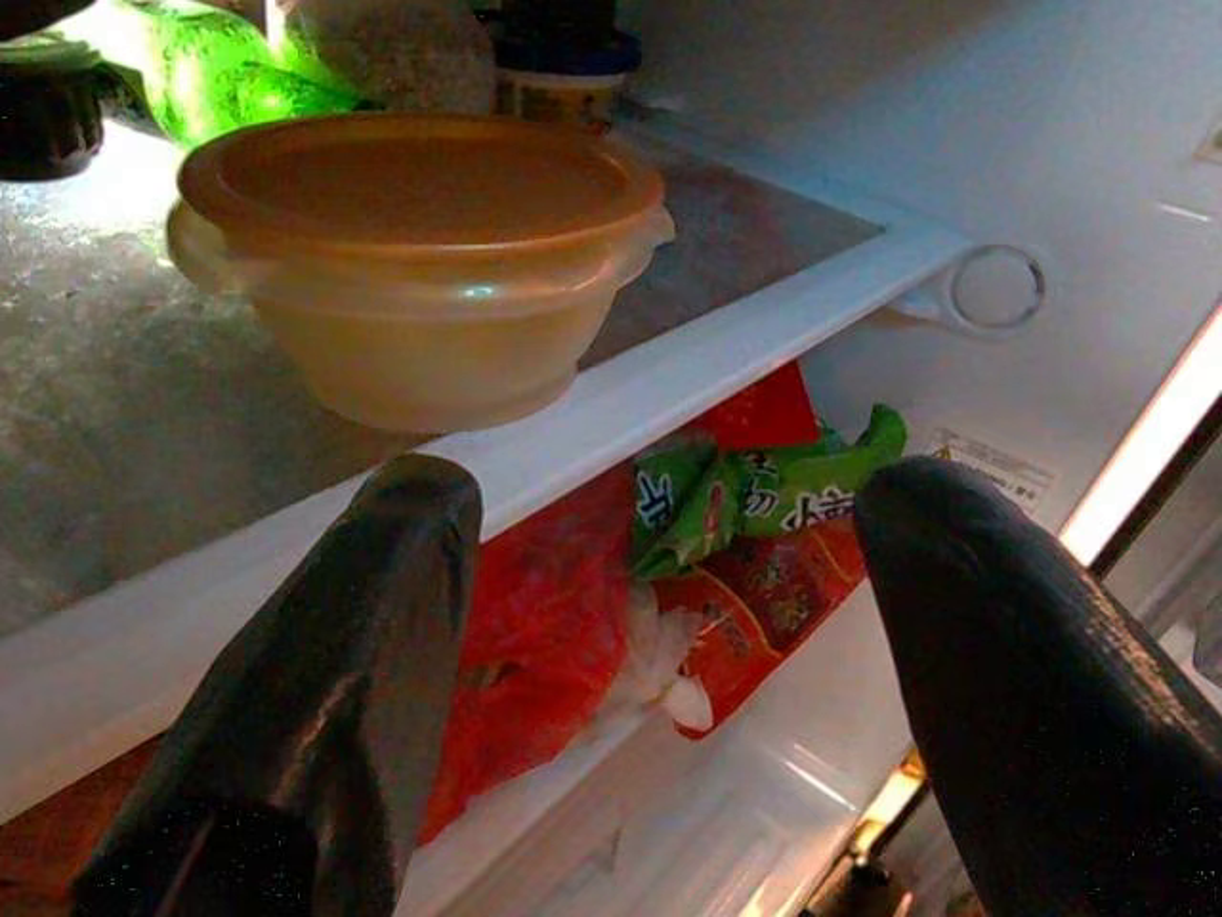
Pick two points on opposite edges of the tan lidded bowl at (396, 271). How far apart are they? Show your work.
Physical size ≈ 10.9 cm
Edges: (174, 261), (626, 282)
Apparent size = √((626 − 174)² + (282 − 261)²) = 452 px
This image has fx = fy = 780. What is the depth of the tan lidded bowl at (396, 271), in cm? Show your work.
Depth = focal length × physical size ÷ apparent size = 780 × 10.9 ÷ 452 = 18.8 cm
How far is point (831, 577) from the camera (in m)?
0.463
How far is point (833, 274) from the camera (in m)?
0.344
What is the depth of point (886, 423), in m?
0.398
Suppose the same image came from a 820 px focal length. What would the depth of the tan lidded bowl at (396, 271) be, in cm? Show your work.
Depth = focal length × physical size ÷ apparent size = 820 × 10.9 ÷ 452 = 19.8 cm
